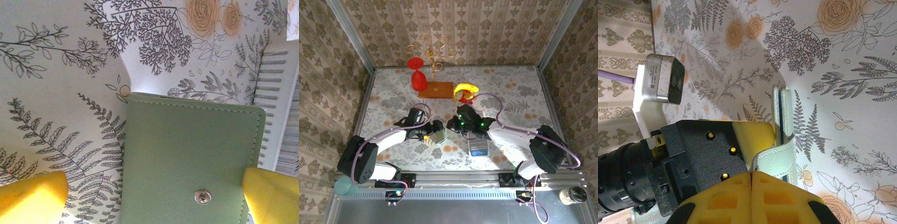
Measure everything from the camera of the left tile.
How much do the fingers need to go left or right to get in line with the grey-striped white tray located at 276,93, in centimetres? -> right by 13.5 centimetres
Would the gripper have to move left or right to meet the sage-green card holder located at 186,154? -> right
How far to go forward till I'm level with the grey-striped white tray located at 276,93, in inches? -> 4.6 inches
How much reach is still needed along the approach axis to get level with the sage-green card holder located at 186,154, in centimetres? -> 0.8 centimetres
